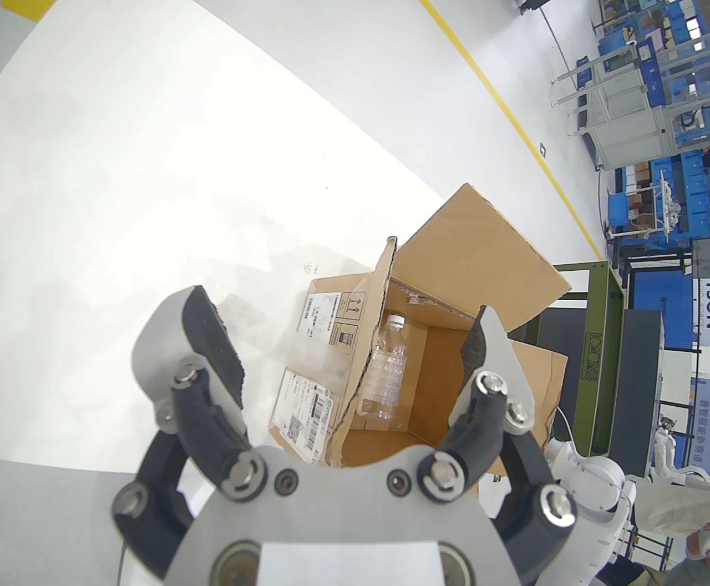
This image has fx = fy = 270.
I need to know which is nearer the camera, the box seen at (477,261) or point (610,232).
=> the box seen at (477,261)
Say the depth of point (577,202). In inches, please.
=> 123.1 inches
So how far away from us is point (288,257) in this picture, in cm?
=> 40.3 centimeters
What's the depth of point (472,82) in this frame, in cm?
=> 179.5 centimeters
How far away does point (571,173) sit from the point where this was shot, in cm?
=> 300.5 centimeters
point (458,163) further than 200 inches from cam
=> no
